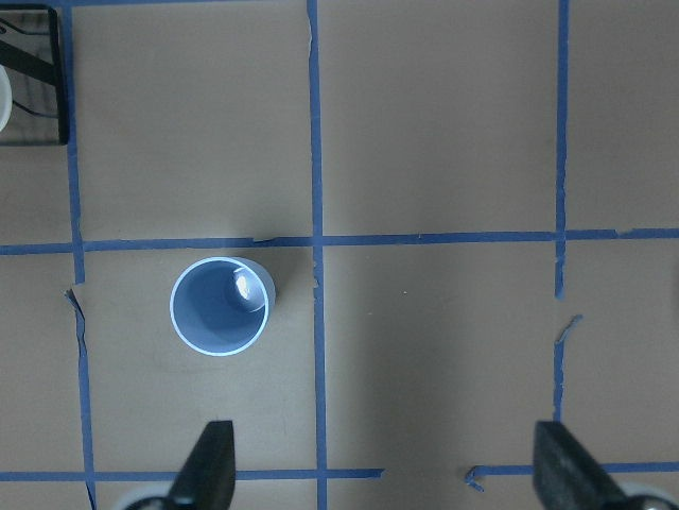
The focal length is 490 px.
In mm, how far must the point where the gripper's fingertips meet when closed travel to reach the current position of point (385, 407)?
353

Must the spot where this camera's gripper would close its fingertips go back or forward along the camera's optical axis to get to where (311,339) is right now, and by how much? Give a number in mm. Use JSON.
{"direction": "forward", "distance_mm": 336}

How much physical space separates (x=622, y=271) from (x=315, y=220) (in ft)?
1.01

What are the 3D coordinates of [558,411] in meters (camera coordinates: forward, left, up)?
(0.497, -0.218, -0.156)

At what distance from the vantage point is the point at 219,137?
48.3 cm

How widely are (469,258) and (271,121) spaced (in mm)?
237

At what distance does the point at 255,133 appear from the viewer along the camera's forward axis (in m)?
0.48

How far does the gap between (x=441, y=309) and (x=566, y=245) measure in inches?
5.40

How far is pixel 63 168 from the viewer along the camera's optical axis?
486 mm

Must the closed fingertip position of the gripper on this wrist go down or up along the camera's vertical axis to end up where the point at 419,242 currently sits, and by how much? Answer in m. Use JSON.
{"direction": "up", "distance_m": 0.071}

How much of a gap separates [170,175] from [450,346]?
0.33 meters

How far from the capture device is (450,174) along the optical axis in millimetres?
483

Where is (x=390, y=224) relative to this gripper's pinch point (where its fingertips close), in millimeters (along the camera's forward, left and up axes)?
(327, -36, 89)

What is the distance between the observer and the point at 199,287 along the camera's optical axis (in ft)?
1.44

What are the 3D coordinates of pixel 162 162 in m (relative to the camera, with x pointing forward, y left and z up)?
(0.485, 0.177, 0.094)

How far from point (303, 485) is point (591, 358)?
1.044 ft

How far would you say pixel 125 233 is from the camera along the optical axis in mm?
491

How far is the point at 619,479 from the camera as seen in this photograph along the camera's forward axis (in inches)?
19.69

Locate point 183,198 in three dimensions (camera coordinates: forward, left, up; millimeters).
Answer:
(488, 158, 58)

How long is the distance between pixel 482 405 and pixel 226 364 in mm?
262

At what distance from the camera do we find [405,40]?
0.47m

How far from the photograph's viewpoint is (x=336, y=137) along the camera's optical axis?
0.48 metres
